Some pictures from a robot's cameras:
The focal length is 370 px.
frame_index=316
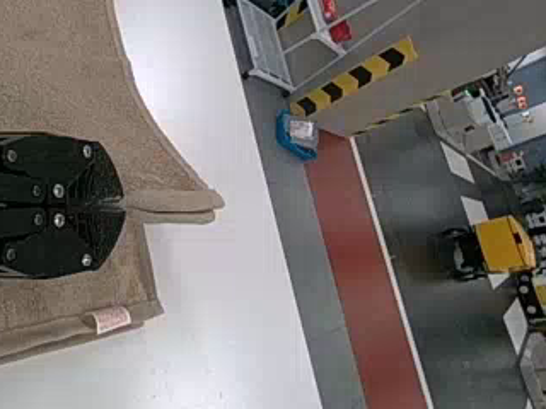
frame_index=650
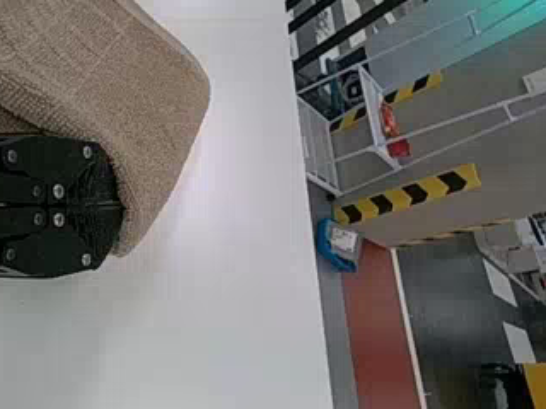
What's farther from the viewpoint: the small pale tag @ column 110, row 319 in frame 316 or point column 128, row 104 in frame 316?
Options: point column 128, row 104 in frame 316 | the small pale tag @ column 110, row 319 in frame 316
point column 128, row 104 in frame 316
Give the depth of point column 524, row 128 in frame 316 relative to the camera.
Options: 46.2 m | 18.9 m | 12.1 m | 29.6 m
12.1 m
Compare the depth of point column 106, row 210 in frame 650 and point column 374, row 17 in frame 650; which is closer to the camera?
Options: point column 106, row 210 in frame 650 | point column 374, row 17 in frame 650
point column 106, row 210 in frame 650
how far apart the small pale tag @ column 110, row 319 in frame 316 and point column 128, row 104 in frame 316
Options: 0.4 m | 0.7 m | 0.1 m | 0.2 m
0.2 m
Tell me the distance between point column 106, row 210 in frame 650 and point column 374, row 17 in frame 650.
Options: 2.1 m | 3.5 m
2.1 m
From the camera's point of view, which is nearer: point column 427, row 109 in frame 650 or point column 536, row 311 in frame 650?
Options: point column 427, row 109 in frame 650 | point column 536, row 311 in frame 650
point column 427, row 109 in frame 650
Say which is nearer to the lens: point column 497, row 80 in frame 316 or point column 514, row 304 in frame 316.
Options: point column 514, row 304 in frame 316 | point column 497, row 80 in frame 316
point column 514, row 304 in frame 316
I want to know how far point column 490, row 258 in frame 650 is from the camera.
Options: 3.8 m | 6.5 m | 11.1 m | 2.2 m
6.5 m
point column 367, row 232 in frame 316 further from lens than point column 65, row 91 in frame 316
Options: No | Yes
Yes
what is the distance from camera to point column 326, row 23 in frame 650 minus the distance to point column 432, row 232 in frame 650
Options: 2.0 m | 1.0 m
1.0 m
